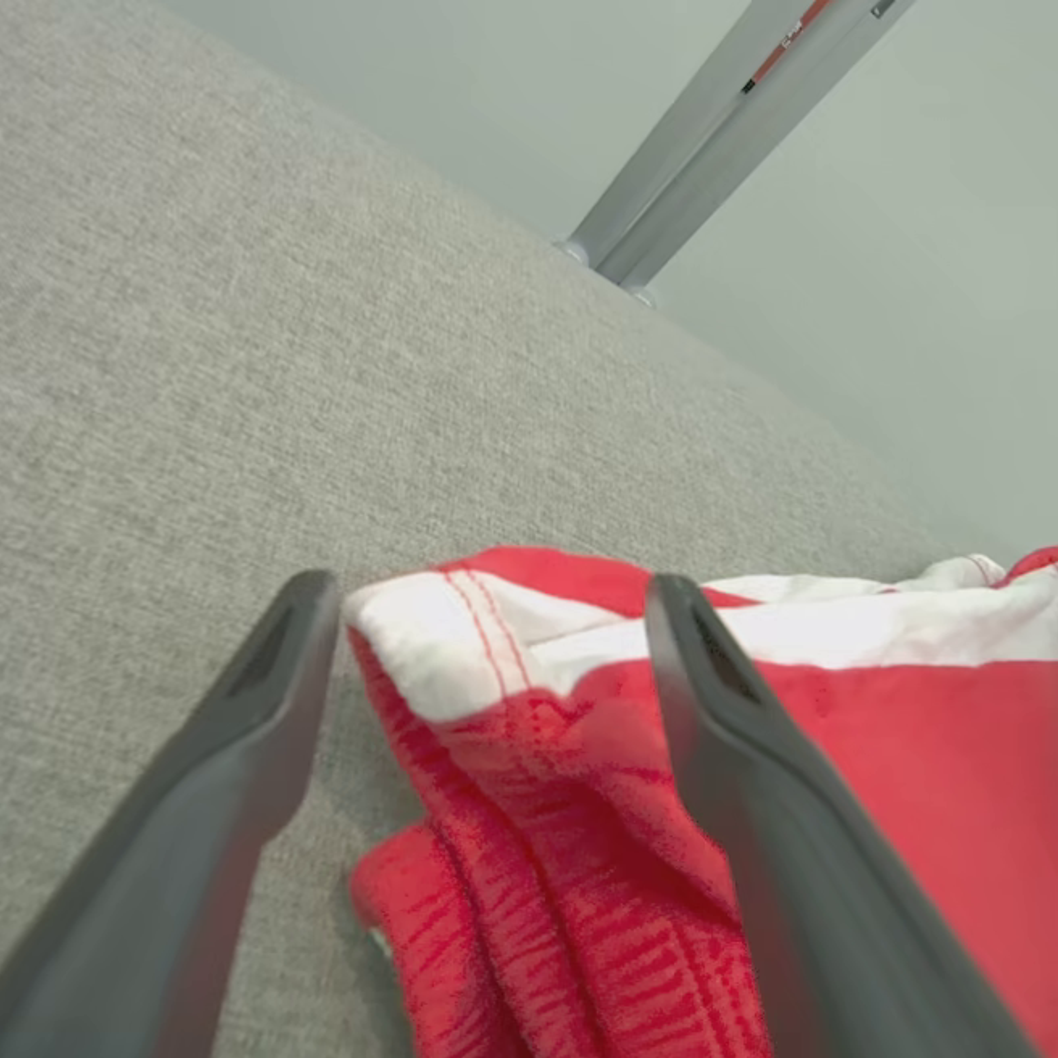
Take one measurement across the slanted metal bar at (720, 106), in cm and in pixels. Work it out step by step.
Real span ≈ 7.7 cm
Opposite edges: (689, 77), (770, 153)
Span in pixels = sqrt((770 - 689)^2 + (153 - 77)^2) = 111 px
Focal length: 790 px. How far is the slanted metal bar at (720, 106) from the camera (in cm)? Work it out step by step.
Distance = focal length * real span / span in pixels = 790 * 7.7 / 111 = 54.8 cm
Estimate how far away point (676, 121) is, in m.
0.523
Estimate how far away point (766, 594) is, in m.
0.220
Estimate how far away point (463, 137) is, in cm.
54.2
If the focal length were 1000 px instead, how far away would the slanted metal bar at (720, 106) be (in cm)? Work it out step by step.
Distance = focal length * real span / span in pixels = 1000 * 7.7 / 111 = 69.4 cm
